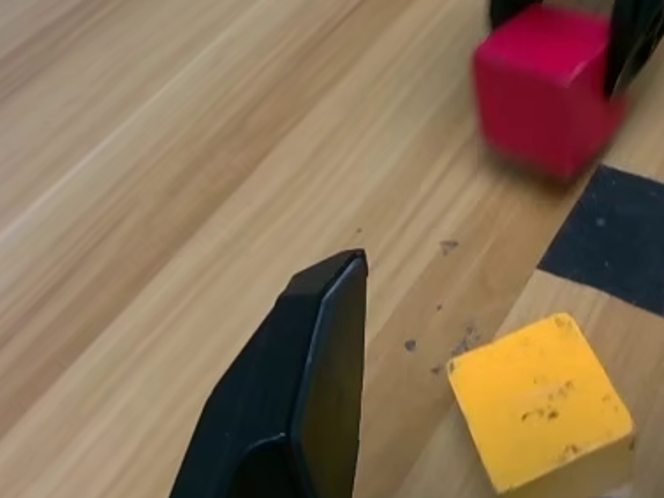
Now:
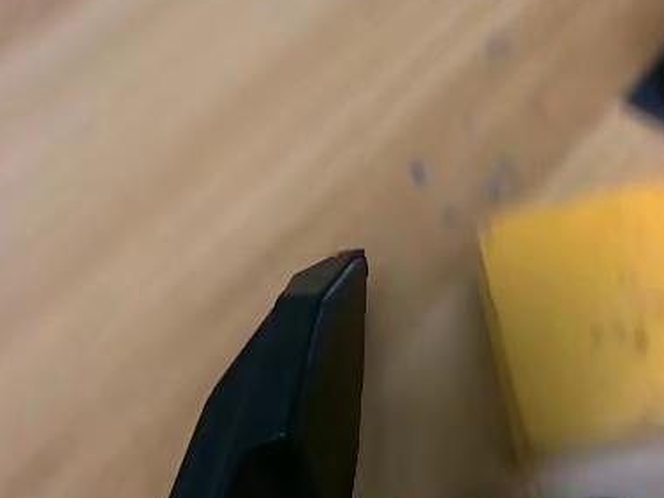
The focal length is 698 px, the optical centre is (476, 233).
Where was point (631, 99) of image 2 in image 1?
[546, 268]
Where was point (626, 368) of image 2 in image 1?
[546, 434]
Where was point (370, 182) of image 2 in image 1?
[379, 356]
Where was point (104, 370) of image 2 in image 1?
out of view
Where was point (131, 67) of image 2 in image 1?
[202, 309]
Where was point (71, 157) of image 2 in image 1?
[170, 379]
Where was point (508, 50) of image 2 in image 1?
[457, 249]
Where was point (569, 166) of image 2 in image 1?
[511, 320]
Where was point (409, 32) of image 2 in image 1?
[389, 250]
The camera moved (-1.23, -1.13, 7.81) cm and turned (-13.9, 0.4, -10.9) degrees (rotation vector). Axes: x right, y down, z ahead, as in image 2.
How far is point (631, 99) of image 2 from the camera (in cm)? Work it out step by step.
Same point in image 1: (546, 268)
Lens distortion: small
Without the rotation = (546, 268) rotated by (13.9, -0.4, 10.9) degrees = (550, 111)
Parallax in x = 550 - 631 = -81 px
Pixels from centre = 550 - 476 = 74 px
Depth = (focal length · move right - pixels from centre · move ahead) / parallax = (698 · (-1.23) - 74 · 7.81) / (-81) = (-858.54 - 577.94) / (-81) = -1436.48 / (-81) = 17.7 cm
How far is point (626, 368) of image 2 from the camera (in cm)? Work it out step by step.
Same point in image 1: (546, 434)
Lens distortion: small
Without the rotation = (546, 434) rotated by (13.9, -0.4, 10.9) degrees = (516, 269)
Parallax in x = 516 - 626 = -110 px
Pixels from centre = 516 - 476 = 40 px
Depth = (focal length · move right - pixels from centre · move ahead) / parallax = (698 · (-1.23) - 40 · 7.81) / (-110) = (-858.54 - 312.4) / (-110) = -1170.94 / (-110) = 10.6 cm
